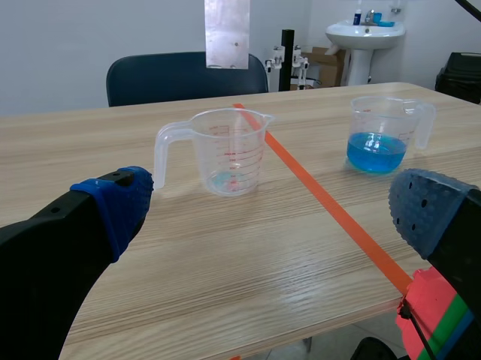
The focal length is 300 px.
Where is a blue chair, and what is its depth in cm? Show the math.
Position in the image: (185, 75)
Endpoints: (106, 82), (265, 68)
Span in the image = √((265 − 106)² + (82 − 68)²) = 160 px
Physical span ≈ 41.0 cm
Depth = focal length × physical span / span in the image = 300 × 41.0 / 160 = 76.9 cm
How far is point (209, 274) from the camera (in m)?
0.266
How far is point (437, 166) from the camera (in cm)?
44.1
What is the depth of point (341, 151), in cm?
48.1
